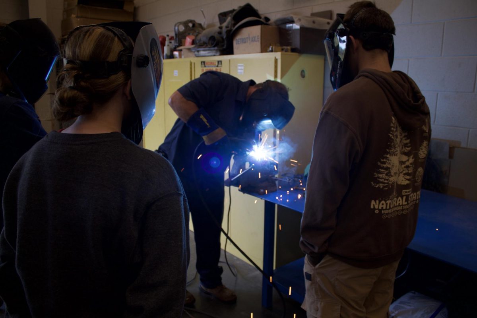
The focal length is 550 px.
### Looking at the picture, what's the actual width of the work boot at (221, 293) (m)? Format: JSON
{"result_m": 0.09}

### Depth reading at the man bending over welding at (212, 149) (m)? Format: JSON
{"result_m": 2.92}

### how far away is the work boot at (221, 293) from the camera in this shot
I need it in m. Format: JSON
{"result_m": 3.19}

